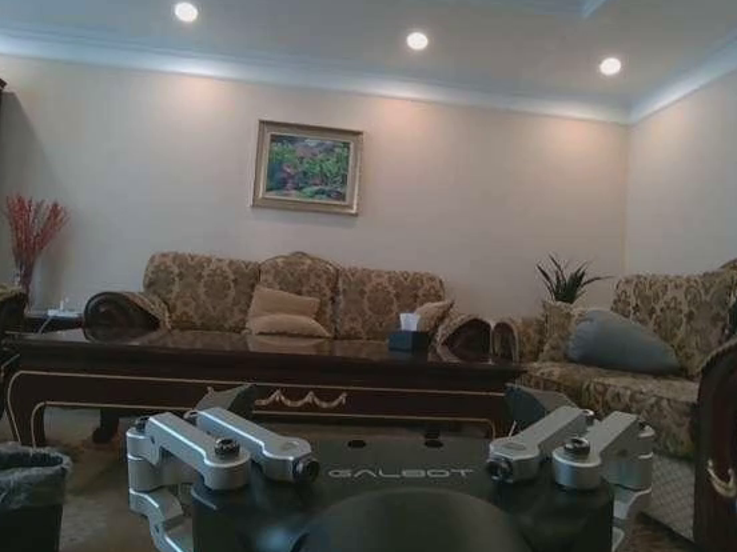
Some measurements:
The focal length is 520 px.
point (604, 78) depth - 4.0 meters
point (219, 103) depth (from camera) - 3.9 meters
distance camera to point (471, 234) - 4.1 meters
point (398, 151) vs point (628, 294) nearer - point (628, 294)
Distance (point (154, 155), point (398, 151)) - 1.8 meters
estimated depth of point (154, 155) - 3.8 meters
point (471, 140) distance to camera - 4.2 meters
